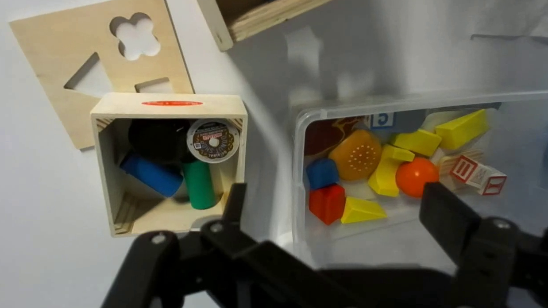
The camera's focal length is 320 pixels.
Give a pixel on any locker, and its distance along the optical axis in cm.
I can't tell, because I don't see any locker.

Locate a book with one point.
I don't see the book anywhere in the frame.

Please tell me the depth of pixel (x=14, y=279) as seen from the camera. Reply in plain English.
The range from the camera to pixel (x=14, y=279) is 39.3 cm.

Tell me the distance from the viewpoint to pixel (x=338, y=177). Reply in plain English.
The range from the camera to pixel (x=338, y=177) is 40.0 cm.

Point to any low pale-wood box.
(x=167, y=110)

